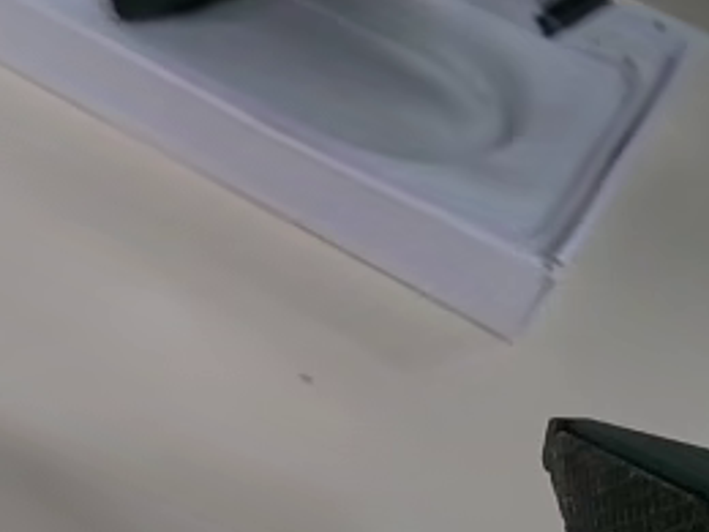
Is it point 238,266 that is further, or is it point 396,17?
point 396,17

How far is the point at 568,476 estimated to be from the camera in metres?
0.102

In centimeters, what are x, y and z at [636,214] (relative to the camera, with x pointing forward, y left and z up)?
(24.0, -5.8, 1.0)

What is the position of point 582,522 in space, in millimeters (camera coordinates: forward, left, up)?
(100, -20, -23)

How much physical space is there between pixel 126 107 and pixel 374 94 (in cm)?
5.6

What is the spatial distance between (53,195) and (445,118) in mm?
88

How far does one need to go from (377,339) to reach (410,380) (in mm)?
10

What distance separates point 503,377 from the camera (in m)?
0.203

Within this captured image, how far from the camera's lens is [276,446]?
0.594 ft

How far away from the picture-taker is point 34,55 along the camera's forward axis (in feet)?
0.745

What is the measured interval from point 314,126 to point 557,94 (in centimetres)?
6.0

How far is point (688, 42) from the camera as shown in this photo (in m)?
0.276

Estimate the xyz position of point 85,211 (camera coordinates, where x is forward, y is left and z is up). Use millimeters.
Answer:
(208, 52, 11)

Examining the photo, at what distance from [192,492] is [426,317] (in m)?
0.061

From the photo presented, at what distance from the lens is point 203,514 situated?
6.60 inches

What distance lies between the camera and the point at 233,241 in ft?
0.692

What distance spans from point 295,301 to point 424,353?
0.025m

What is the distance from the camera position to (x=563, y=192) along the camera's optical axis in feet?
0.784

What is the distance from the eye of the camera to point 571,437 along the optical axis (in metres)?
0.102
